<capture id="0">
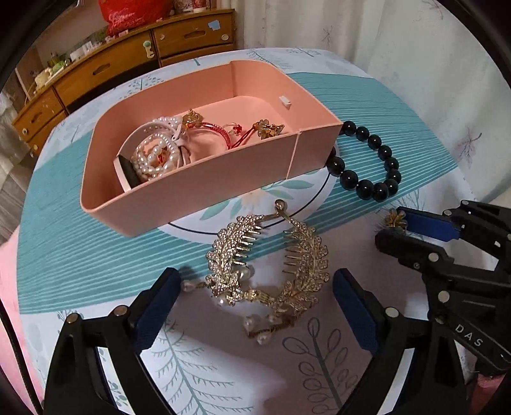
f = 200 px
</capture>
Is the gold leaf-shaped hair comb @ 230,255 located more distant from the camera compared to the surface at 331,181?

No.

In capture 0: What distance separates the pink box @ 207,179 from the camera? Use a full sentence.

The pink box @ 207,179 lies at roughly 11.0 cm from the camera.

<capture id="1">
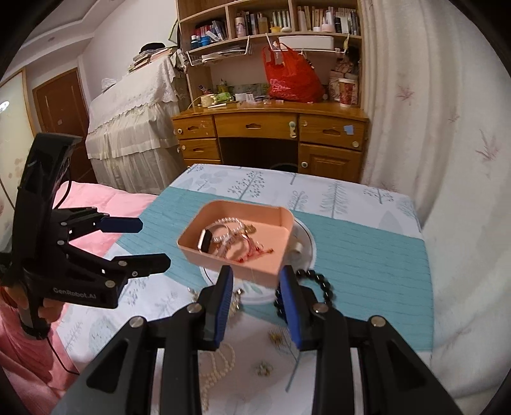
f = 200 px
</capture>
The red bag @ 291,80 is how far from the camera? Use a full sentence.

In this image, the depth of the red bag @ 291,80 is roughly 83.6 cm.

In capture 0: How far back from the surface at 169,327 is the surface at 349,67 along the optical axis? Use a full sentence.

Measured from the camera, the surface at 349,67 sits behind the surface at 169,327 by 17.7 cm.

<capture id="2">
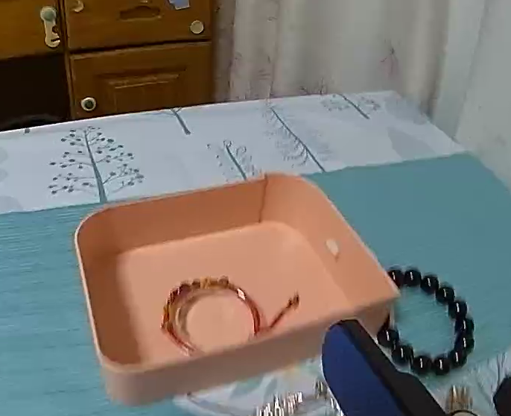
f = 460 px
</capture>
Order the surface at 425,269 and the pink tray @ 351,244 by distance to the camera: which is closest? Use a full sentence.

Checking the surface at 425,269 against the pink tray @ 351,244, the one with less depth is the pink tray @ 351,244.

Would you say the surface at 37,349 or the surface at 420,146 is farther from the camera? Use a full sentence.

Measured from the camera, the farther of the surface at 37,349 and the surface at 420,146 is the surface at 420,146.

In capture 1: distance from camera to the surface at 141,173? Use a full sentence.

Seen from the camera, the surface at 141,173 lies at a depth of 144.5 cm.

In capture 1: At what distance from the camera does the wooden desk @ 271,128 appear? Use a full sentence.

Relative to the camera, the wooden desk @ 271,128 sits at a depth of 95.1 cm.

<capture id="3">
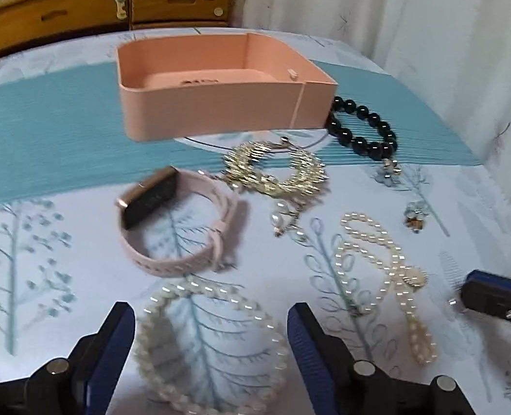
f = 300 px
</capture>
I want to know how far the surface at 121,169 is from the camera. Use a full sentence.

In this image, the depth of the surface at 121,169 is roughly 19.4 cm.

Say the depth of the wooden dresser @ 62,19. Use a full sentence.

The wooden dresser @ 62,19 appears at a camera distance of 66.5 cm.

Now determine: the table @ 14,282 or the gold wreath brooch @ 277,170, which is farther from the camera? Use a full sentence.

Measured from the camera, the farther of the table @ 14,282 and the gold wreath brooch @ 277,170 is the gold wreath brooch.

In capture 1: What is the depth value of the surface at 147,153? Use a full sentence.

The camera is separated from the surface at 147,153 by 126.2 cm.

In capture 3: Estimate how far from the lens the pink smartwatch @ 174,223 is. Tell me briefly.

The depth at the pink smartwatch @ 174,223 is 17.2 cm.

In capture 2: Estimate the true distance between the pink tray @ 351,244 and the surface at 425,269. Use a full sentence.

The Euclidean distance from the pink tray @ 351,244 to the surface at 425,269 measures 9.7 cm.

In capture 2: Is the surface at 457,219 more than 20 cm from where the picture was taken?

Yes.

